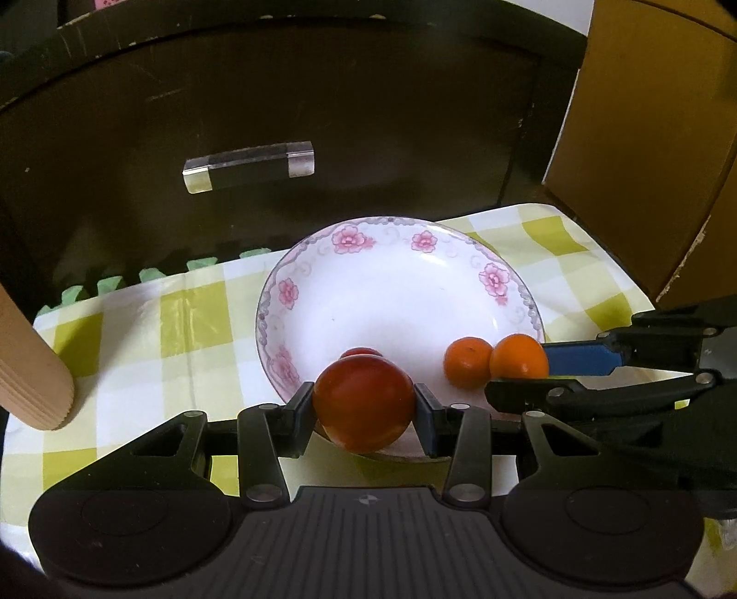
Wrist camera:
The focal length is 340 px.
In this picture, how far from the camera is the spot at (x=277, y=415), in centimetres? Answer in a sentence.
It's roughly 10.7 cm from the lens.
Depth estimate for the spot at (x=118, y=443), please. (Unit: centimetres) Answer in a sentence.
Its depth is about 16.7 cm.
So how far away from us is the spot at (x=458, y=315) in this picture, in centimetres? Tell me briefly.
Estimated at 24.6 cm.
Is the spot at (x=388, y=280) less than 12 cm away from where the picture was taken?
no
